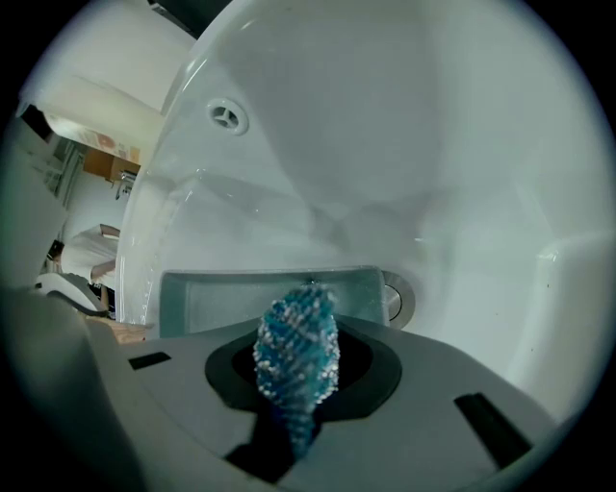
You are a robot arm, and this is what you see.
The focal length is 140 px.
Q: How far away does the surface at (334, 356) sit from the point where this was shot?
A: 6.3 cm
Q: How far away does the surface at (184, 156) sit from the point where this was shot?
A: 10.3 cm
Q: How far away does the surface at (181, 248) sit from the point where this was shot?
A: 13.0 cm
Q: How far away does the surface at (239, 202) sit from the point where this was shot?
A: 15.0 cm
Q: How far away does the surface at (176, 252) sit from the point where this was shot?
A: 12.7 cm
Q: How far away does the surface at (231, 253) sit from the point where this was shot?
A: 15.5 cm
